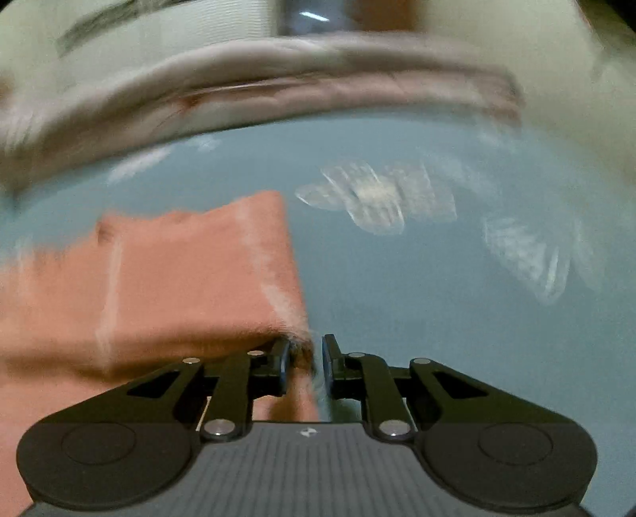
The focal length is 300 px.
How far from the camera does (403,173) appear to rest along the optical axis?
0.346 metres

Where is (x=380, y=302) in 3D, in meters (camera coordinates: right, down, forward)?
(0.048, 0.020, 0.198)

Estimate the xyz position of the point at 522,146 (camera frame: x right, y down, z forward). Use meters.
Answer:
(0.452, -0.267, 0.464)

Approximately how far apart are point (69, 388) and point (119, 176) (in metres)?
0.425

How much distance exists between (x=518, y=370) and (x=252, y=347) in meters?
0.163

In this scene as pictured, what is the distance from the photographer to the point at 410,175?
1.115ft

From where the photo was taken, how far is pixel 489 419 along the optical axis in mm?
52

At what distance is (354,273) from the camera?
220 millimetres

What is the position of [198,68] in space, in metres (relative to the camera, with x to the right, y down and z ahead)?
(-0.231, -0.423, 0.473)

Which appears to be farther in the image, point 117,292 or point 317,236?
point 317,236

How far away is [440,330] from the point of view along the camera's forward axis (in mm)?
176

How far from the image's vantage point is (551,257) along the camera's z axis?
217 mm

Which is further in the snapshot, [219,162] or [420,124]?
[420,124]

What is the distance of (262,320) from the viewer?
13.5 centimetres

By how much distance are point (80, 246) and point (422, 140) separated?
0.516 metres

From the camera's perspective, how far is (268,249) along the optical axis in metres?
0.192

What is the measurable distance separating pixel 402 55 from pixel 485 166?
395 millimetres

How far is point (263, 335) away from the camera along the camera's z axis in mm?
131

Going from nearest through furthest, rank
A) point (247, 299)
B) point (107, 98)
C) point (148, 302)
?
point (247, 299)
point (148, 302)
point (107, 98)

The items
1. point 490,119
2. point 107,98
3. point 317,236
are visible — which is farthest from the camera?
point 490,119

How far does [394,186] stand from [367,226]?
0.093 m

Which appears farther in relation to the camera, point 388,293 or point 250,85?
point 250,85

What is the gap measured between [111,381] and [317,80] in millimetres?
643
